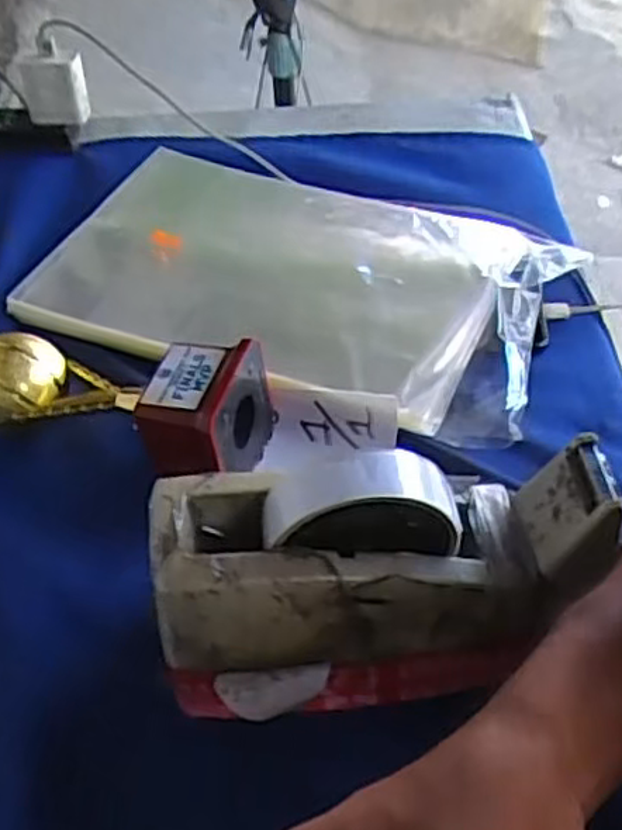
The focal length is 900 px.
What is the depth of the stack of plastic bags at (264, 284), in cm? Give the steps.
Opposite edges: (13, 287), (519, 431)
True span ≈ 36.8 cm
Span in the image = √((519 - 13)² + (431 - 287)²) = 526 px
Depth = focal length × true span / span in the image = 900 × 36.8 / 526 = 63.0 cm
